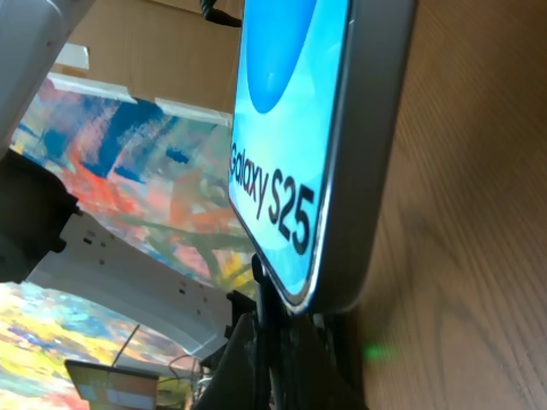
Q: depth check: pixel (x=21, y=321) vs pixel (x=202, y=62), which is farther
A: pixel (x=21, y=321)
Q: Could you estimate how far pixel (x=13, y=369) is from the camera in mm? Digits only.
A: 1963
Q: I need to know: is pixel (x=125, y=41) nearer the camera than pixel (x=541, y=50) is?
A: No.
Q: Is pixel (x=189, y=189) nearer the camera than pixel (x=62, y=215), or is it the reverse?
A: pixel (x=62, y=215)
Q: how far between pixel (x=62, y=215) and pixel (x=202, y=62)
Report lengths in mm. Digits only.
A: 533
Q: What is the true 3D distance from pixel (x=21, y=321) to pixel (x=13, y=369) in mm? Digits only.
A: 589
